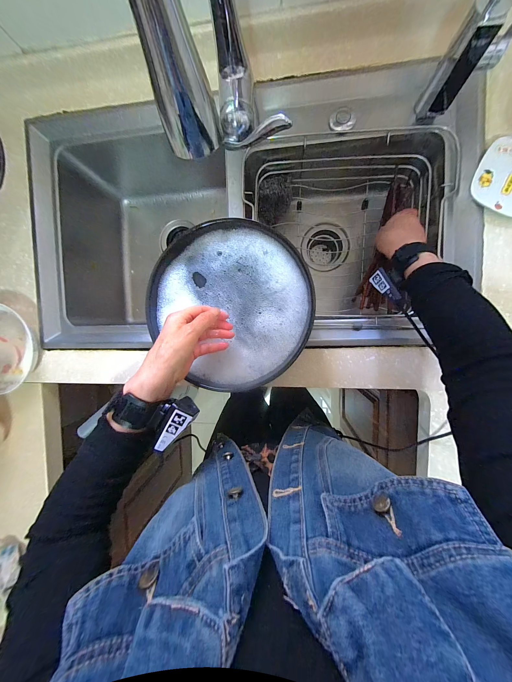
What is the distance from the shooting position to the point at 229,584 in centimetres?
14.1

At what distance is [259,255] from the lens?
1.239 ft

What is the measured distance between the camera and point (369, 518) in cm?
20.0

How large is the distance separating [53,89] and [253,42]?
1.282 ft

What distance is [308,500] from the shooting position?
0.214 meters

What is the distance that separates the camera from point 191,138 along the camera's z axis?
7.89 inches

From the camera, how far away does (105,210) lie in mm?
608

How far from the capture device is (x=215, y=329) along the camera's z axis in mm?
360

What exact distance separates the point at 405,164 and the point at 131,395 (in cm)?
61.4

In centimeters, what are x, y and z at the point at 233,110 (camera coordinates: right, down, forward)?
(-3.2, -33.3, 33.3)

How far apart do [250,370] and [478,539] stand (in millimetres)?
293

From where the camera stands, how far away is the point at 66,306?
0.507m

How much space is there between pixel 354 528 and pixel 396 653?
0.078 m

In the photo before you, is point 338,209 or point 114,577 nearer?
point 114,577

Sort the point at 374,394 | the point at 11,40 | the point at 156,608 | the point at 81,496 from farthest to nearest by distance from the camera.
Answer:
the point at 374,394
the point at 11,40
the point at 81,496
the point at 156,608

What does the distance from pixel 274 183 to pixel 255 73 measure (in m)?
0.173

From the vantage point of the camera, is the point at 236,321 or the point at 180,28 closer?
the point at 180,28

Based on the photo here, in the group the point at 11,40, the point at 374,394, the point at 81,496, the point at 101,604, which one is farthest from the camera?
the point at 374,394

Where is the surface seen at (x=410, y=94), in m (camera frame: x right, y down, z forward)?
(0.264, -0.423, 0.395)

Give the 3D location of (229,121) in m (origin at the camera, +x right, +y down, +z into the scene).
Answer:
(-0.038, -0.320, 0.338)

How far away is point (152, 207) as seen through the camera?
0.652m

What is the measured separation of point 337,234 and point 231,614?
25.63 inches
